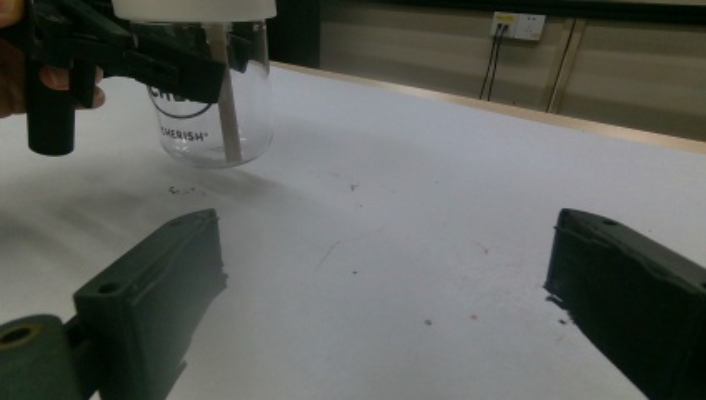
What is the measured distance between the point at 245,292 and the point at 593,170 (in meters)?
0.278

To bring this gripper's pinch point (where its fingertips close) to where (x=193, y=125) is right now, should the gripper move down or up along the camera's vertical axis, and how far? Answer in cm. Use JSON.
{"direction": "up", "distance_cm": 4.8}

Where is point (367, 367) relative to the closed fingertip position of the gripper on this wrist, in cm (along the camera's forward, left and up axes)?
(3.7, 0.3, -6.3)

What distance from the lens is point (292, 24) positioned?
1258mm

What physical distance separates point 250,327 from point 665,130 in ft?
5.176

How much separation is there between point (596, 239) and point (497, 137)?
0.290 m

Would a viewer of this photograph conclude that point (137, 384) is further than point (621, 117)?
No

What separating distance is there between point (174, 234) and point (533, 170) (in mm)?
281

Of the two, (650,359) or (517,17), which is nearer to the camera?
(650,359)

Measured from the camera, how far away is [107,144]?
0.328 meters

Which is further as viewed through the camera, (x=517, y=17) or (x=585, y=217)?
(x=517, y=17)

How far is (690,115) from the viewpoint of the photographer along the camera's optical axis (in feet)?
3.876

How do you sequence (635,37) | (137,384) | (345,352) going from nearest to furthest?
(137,384)
(345,352)
(635,37)

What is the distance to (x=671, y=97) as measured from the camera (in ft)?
3.888

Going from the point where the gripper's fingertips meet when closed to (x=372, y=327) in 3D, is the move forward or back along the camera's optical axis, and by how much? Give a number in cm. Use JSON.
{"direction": "forward", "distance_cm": 5.2}

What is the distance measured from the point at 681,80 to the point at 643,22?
225 mm

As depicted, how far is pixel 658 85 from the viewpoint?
3.902ft

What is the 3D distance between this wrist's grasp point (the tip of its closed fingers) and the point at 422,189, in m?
0.159

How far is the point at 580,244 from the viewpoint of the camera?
0.079 m

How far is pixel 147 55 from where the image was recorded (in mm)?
172

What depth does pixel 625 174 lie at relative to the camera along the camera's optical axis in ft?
0.935

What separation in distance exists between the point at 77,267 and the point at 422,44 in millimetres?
1515

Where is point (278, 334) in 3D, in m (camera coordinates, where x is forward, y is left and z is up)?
(0.162, 0.033, -0.060)

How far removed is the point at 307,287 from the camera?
18.5 centimetres

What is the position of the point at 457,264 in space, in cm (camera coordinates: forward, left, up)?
(19.9, -5.8, -3.6)

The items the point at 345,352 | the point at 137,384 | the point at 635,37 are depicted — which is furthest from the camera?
the point at 635,37

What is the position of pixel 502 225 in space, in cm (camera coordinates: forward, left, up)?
(22.9, -9.5, -1.7)
